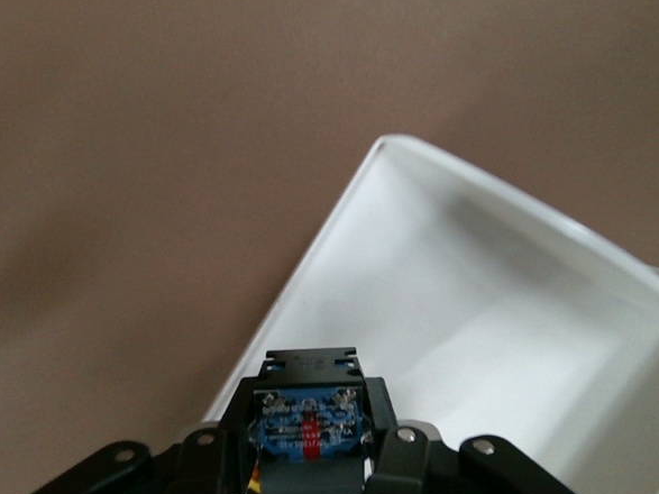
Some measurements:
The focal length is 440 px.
How far into the scene is the spot at pixel (x=406, y=142), counting from the camera?
=> approx. 17.0 centimetres
Is it the case that the spot at pixel (x=547, y=326) lies farther from the camera than the spot at pixel (x=620, y=217)? Yes or no?
=> no
Work out how far the spot at pixel (x=250, y=398) is from the camera's viewpoint.
=> approx. 14.2 centimetres
Give the 3D distance separating the spot at pixel (x=620, y=217) and the spot at pixel (x=332, y=308).
=> approx. 28.9 centimetres
Camera-to-spot at pixel (x=240, y=350) range?
=> approx. 35.5 centimetres
Work out how far the spot at pixel (x=597, y=28) is from the camera's viewpoint.
=> approx. 31.9 centimetres
Tell me the distance between the camera and the spot at pixel (x=332, y=308).
=> approx. 19.8 centimetres
